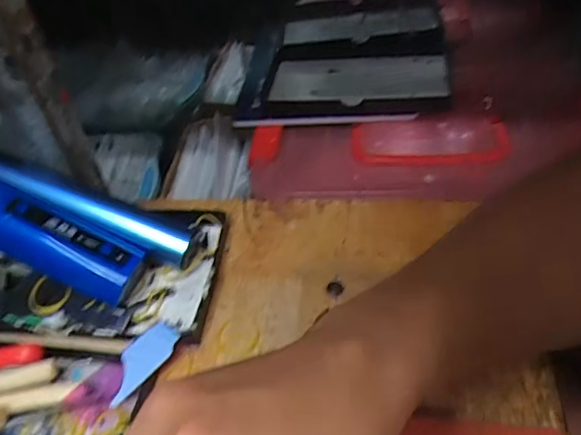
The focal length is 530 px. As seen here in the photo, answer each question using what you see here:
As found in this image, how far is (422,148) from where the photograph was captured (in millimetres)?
464

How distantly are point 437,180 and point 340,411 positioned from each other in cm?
29.7

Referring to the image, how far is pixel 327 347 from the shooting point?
0.699 ft

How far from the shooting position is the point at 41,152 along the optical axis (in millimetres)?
340

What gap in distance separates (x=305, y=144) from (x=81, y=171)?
21.2cm

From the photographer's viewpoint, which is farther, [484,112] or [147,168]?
[147,168]

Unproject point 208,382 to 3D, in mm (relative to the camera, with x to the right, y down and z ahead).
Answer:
(-30, 60, 190)

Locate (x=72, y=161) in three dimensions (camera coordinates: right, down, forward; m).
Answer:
(-0.148, -0.038, 0.352)

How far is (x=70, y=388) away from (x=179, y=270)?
0.327ft

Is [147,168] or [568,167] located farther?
[147,168]

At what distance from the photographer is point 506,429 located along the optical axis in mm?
260

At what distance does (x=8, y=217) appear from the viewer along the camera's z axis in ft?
1.011

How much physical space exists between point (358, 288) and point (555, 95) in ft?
0.990

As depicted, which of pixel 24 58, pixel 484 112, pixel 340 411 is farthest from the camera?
pixel 484 112

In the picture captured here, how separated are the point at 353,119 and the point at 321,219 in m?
0.148

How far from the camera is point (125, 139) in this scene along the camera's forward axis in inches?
24.66

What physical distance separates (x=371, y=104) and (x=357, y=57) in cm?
7.0

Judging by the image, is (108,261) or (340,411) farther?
(108,261)

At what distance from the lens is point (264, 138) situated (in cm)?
48.8

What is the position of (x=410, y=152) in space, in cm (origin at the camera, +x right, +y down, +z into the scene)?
(10.3, -5.6, 46.2)

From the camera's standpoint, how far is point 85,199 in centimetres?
34.1

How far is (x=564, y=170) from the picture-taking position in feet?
1.093

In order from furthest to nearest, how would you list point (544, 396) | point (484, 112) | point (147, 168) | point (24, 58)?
point (147, 168)
point (484, 112)
point (24, 58)
point (544, 396)
